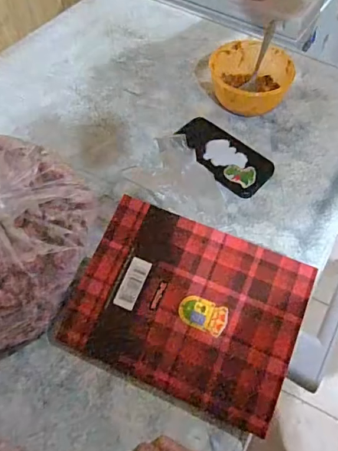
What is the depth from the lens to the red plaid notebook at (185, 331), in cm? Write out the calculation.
Edge pixels: (79, 272), (291, 355)
True span across the view ≈ 25.0 cm
Span in pixels = sqrt((291 - 79)^2 + (355 - 272)^2) = 228 px
Focal length ≈ 430 px
Distance = focal length * true span / span in pixels = 430 * 25.0 / 228 = 47.1 cm
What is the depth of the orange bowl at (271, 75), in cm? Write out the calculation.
Edge pixels: (208, 71), (296, 71)
True span across the view ≈ 14.6 cm
Span in pixels = 296 - 208 = 88 px
Distance = focal length * true span / span in pixels = 430 * 14.6 / 88 = 71.3 cm
